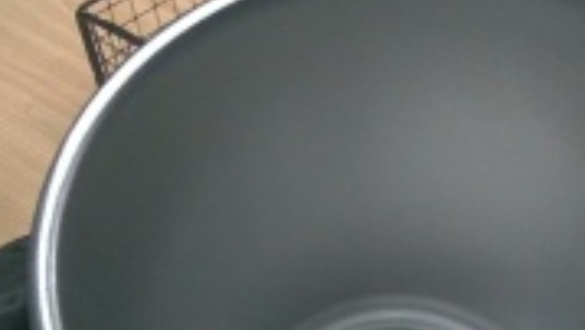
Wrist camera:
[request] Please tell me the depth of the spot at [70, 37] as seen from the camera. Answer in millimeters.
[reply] About 490 millimeters
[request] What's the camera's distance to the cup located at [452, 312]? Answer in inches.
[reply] About 4.7 inches
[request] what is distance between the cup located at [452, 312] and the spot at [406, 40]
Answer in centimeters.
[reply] About 4.9 centimeters
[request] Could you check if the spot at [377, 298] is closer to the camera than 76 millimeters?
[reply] No
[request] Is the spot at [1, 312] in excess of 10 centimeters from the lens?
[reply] No
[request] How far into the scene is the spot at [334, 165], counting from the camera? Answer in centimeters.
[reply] About 10.4 centimeters
